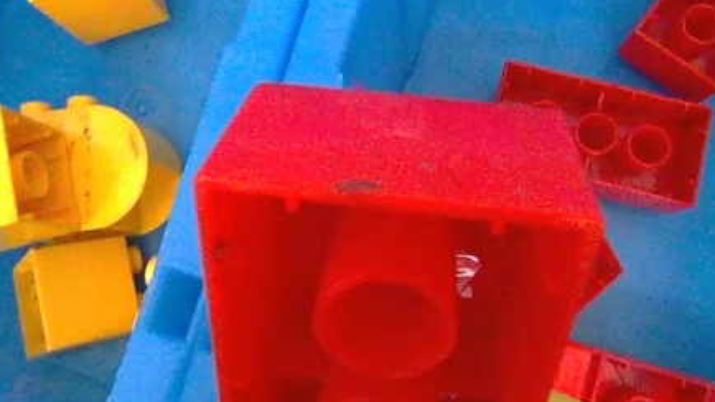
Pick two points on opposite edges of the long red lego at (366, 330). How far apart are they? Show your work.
Actual size ≈ 3.0 cm
Endpoints: (213, 330), (569, 330)
Size in the image = 569 - 213 = 356 px
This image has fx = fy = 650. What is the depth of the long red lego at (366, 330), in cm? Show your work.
Distance from the camera = focal length · actual size / size in the image = 650 · 3.0 / 356 = 5.5 cm
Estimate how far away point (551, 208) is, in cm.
4.9
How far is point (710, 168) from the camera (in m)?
0.212
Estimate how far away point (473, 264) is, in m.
0.053
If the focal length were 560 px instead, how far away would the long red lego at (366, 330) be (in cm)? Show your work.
Distance from the camera = focal length · actual size / size in the image = 560 · 3.0 / 356 = 4.7 cm
